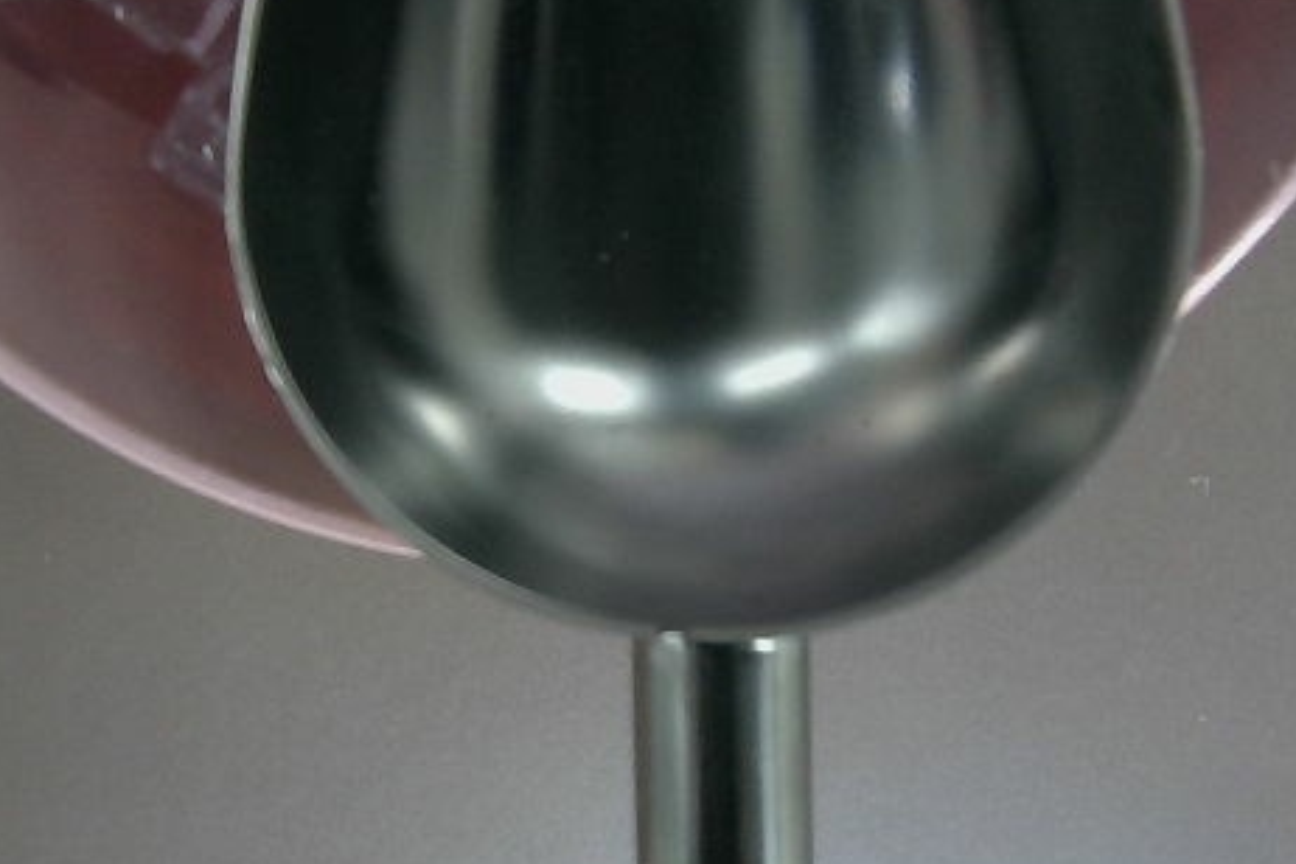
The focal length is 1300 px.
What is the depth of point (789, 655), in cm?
11.2
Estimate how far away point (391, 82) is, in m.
0.117
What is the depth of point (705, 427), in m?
0.116
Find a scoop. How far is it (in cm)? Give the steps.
Pixel: (713, 141)
Edges: (321, 451), (1092, 451)
Span in pixels = 1092 - 321 = 771 px
Actual span ~ 7.2 cm
Depth = focal length * actual span / span in pixels = 1300 * 7.2 / 771 = 12.1 cm
